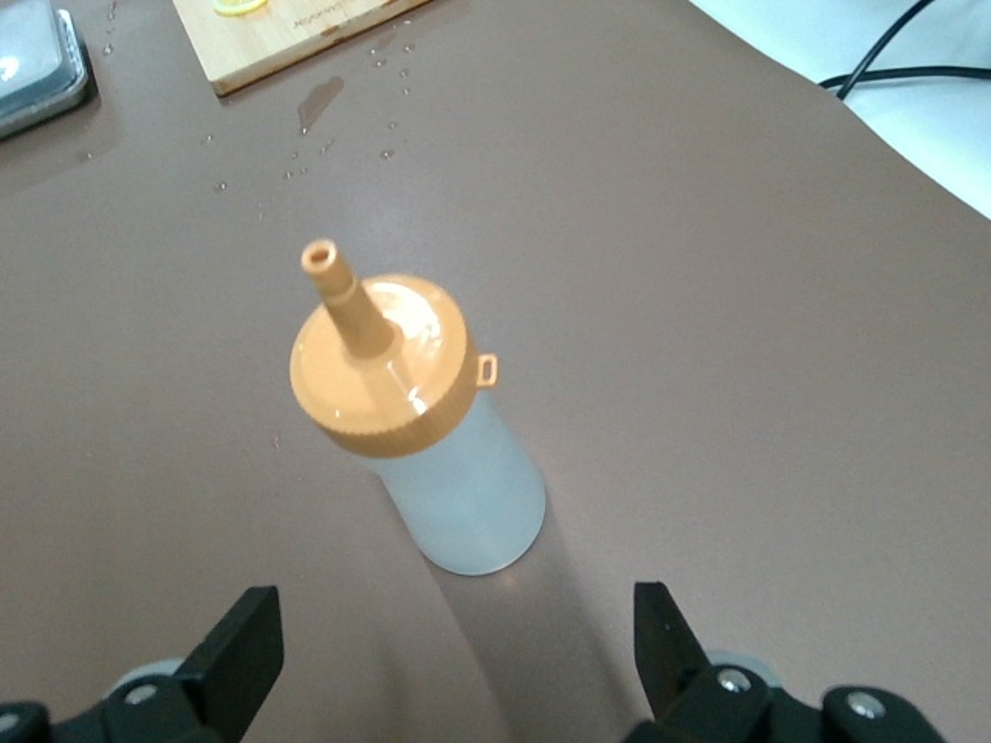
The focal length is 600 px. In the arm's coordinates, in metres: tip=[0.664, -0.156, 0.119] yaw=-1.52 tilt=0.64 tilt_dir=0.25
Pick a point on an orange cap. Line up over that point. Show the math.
Orange cap: pixel (387, 367)
Spot straight below the gripper: (516, 637)
Offset right in the picture ~ -0.014 m
Offset up in the picture ~ 0.054 m
Picture right, in the arm's axes = (cos(yaw), sin(yaw)) = (cos(-1.52), sin(-1.52)) = (0.051, -0.999)
Picture up, in the arm's axes = (-sin(yaw), cos(yaw)) = (0.999, 0.051)
Move = offset right * picture right + offset up * picture up = -0.014 * (0.051, -0.999) + 0.054 * (0.999, 0.051) = (0.053, 0.017) m
New position = tip + move = (0.664, -0.156) + (0.053, 0.017) = (0.717, -0.139) m
Distance to move = sqrt(0.053**2 + 0.017**2) = 0.056 m
Already lined up (within 0.02 m)? 0.056 >= 0.02, so no
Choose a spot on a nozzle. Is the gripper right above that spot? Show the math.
Nozzle: pixel (366, 332)
Spot straight below the gripper: (516, 637)
Offset right in the picture ~ -0.017 m
Offset up in the picture ~ 0.059 m
Picture right, in the arm's axes = (cos(yaw), sin(yaw)) = (cos(-1.52), sin(-1.52)) = (0.051, -0.999)
Picture up, in the arm's axes = (-sin(yaw), cos(yaw)) = (0.999, 0.051)
Move = offset right * picture right + offset up * picture up = -0.017 * (0.051, -0.999) + 0.059 * (0.999, 0.051) = (0.058, 0.020) m
New position = tip + move = (0.664, -0.156) + (0.058, 0.020) = (0.722, -0.136) m
Distance to move = sqrt(0.058**2 + 0.020**2) = 0.061 m
Lined up (within 0.02 m)? 0.061 >= 0.02, so no
